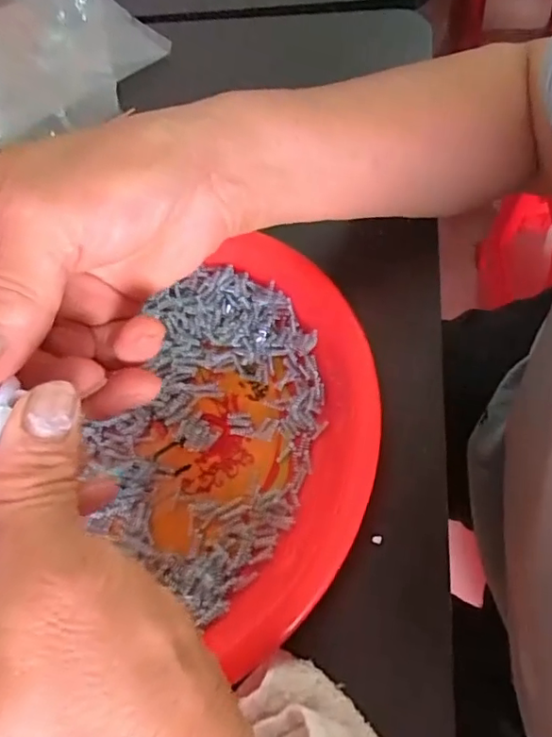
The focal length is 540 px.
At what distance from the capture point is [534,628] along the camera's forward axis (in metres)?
0.331

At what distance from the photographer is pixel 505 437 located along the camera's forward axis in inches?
15.44

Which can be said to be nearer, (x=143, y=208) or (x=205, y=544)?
(x=143, y=208)

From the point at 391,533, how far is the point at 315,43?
0.396 meters

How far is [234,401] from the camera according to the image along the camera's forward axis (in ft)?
0.999

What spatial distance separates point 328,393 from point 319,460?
0.034 m

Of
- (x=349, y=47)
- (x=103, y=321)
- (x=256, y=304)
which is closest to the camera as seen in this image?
(x=103, y=321)

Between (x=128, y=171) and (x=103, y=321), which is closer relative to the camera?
(x=128, y=171)

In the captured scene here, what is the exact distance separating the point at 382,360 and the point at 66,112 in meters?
0.311

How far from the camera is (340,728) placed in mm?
233

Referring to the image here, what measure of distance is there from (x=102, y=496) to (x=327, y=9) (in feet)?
1.309

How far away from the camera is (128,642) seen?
0.555 feet

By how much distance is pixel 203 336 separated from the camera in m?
0.318

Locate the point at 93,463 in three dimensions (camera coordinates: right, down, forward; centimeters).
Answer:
(-8.8, 4.3, 30.6)

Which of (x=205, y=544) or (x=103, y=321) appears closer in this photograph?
(x=103, y=321)

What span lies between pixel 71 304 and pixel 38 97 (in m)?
0.274

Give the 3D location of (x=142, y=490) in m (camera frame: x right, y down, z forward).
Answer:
(-0.062, 0.055, 0.296)

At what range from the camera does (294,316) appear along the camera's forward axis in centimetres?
30.5

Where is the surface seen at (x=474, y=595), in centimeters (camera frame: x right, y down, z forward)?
(19.5, 21.4, 55.7)

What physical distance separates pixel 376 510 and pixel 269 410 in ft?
0.242

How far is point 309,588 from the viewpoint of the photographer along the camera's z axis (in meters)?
0.254

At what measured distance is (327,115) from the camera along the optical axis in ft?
0.777

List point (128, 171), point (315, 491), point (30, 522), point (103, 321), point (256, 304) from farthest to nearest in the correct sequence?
point (256, 304) → point (315, 491) → point (103, 321) → point (128, 171) → point (30, 522)
